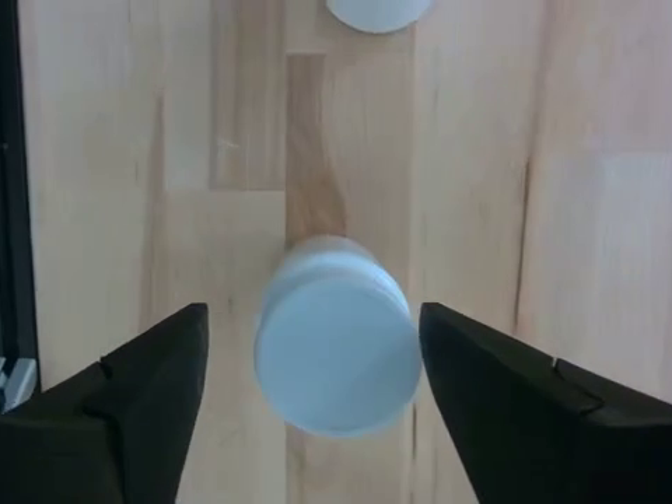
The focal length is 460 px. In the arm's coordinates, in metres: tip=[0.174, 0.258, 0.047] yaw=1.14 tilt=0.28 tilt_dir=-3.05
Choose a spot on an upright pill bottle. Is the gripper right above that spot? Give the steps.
Upright pill bottle: at (336, 336)
Spot straight below the gripper: (324, 328)
Gap right in the picture ≈ 0.003 m
Gap up in the picture ≈ 0.001 m
Picture right, in the arm's axes = (cos(yaw), sin(yaw)) = (cos(1.14), sin(1.14)) = (0.418, 0.909)
Picture up, in the arm's axes = (-sin(yaw), cos(yaw)) = (-0.909, 0.418)
Move = gap right × picture right + gap up × picture up = 0.003 × (0.418, 0.909) + 0.001 × (-0.909, 0.418) = (0.000, 0.003) m
Target = tip + move = (0.174, 0.258) + (0.000, 0.003) = (0.174, 0.261) m
Length of the move = √(0.000² + 0.003²) = 0.003 m
Lined up (within 0.02 m)? 0.003 < 0.02, so yes
